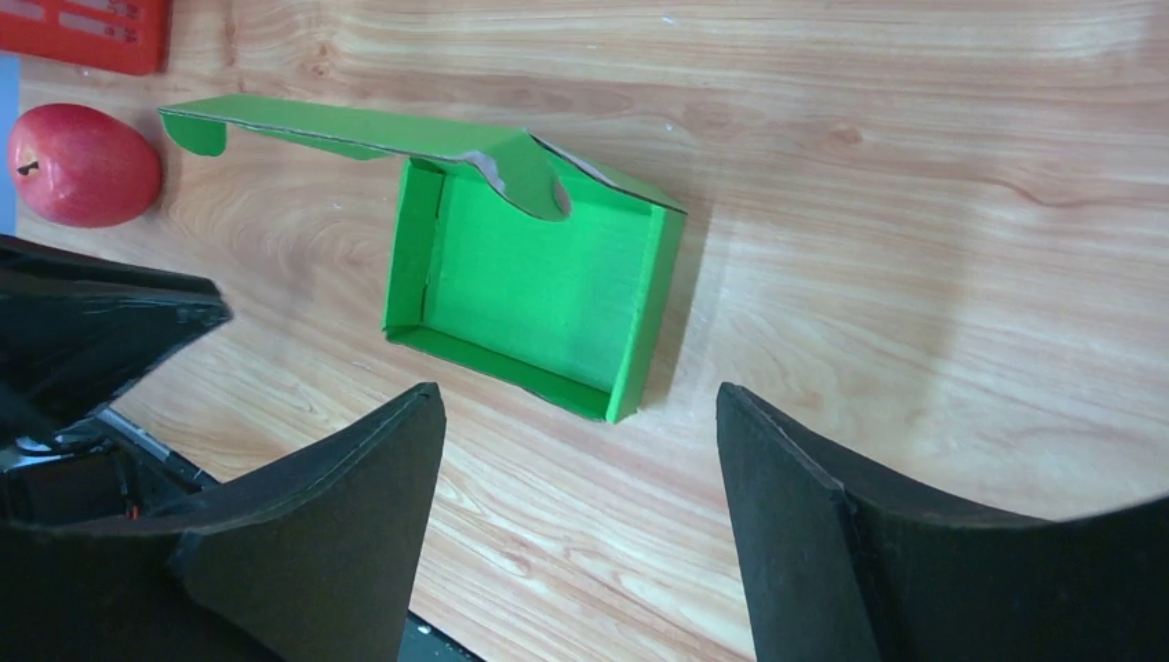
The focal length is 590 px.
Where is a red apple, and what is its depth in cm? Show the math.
Location: (83, 162)
Edge pixels: (84, 106), (84, 226)
Size in the image = 226 - 106 = 120 px
Actual size: about 7.6 cm
Depth = focal length * actual size / size in the image = 590 * 7.6 / 120 = 37.4 cm
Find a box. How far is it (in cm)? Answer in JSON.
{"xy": [538, 237], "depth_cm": 25.6}
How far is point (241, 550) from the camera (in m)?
0.06
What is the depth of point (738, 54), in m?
0.21
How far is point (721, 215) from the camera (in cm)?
21.8
